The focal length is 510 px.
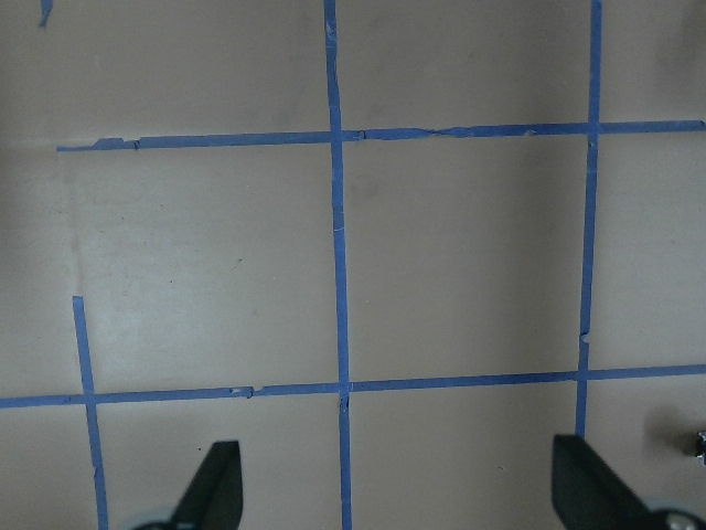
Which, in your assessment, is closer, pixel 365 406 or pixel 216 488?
pixel 216 488

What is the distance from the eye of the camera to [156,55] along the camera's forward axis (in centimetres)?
44.8

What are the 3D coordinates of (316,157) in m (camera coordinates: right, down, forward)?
(-0.040, -0.096, 0.468)

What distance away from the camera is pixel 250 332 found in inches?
19.34

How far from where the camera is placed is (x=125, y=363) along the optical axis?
490 mm

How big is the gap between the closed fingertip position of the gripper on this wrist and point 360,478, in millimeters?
395

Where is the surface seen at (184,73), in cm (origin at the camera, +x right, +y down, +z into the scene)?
(-15.5, -16.7, 45.1)

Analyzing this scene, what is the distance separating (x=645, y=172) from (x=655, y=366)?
19.5cm

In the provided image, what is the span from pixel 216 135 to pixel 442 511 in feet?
1.437

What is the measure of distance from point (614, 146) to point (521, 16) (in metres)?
0.149

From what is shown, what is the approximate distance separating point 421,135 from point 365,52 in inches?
3.49

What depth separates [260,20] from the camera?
44.7 centimetres

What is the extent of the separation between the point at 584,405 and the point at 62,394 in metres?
0.517

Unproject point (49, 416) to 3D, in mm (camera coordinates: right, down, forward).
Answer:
(-302, 151, 494)

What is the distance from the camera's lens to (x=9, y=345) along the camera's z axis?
18.95 inches

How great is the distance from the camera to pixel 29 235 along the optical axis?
0.467 meters

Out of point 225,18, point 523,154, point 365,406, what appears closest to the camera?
point 225,18

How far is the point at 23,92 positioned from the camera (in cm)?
44.7

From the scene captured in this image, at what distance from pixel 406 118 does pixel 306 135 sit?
93mm

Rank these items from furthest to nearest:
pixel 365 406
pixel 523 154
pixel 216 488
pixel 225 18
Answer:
pixel 365 406
pixel 523 154
pixel 225 18
pixel 216 488

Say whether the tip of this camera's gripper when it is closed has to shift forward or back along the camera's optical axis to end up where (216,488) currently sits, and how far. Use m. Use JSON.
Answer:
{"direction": "back", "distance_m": 0.039}

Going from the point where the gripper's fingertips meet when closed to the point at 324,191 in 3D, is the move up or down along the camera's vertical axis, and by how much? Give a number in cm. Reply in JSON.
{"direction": "up", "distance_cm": 12.5}

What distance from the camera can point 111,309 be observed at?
1.578 feet

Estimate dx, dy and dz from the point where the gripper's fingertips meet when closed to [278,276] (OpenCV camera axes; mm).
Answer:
(-88, -46, 324)

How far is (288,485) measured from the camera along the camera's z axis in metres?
0.518

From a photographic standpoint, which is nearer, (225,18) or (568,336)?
(225,18)
